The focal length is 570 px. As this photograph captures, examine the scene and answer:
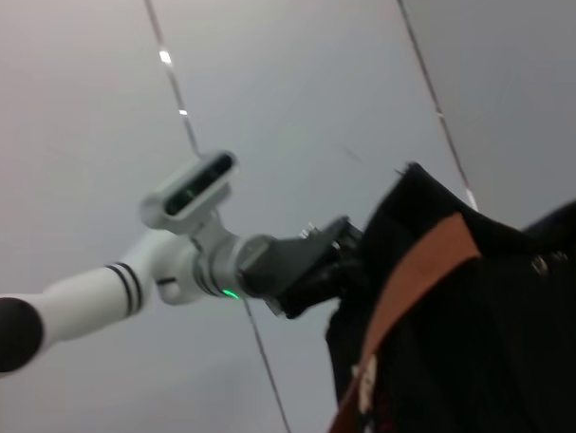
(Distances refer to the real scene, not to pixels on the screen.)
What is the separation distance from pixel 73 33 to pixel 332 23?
40.4 centimetres

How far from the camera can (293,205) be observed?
90.4 centimetres

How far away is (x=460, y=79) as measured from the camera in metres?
0.918

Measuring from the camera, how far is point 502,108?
2.835 ft

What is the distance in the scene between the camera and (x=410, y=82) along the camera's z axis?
96.2cm

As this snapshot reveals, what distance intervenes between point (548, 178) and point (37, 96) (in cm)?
75.1

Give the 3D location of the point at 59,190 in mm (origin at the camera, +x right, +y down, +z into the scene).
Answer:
(-332, -38, 843)

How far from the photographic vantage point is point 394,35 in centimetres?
96.4

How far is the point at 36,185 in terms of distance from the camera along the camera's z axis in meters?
0.838

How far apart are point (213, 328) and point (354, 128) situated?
387 mm

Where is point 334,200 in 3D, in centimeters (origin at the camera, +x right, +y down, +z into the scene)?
(7.4, -2.5, 91.6)

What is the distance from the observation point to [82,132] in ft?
2.825

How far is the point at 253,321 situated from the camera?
2.843 ft

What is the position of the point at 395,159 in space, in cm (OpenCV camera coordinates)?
(17.6, -9.4, 94.3)

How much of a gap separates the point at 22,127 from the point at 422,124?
0.620 m

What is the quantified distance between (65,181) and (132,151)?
0.345 feet

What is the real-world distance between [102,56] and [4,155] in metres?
0.205

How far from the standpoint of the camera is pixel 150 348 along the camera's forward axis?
0.833m
